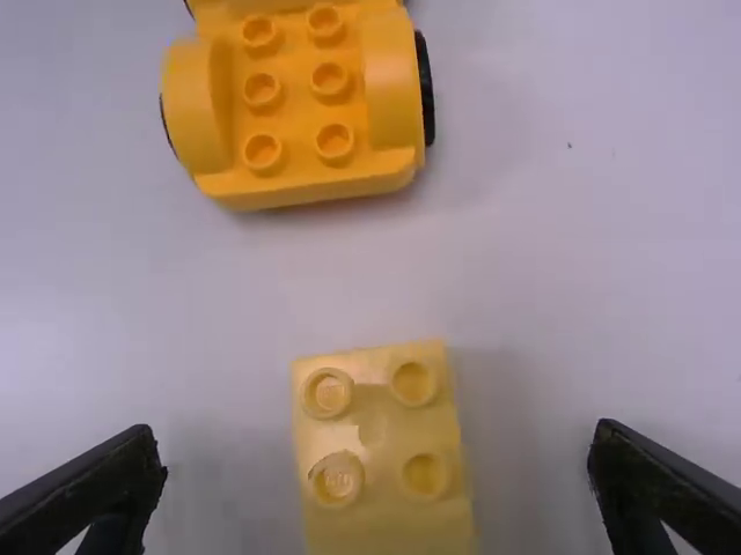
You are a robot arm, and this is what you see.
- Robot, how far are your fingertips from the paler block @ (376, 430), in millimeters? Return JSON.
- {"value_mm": 12}
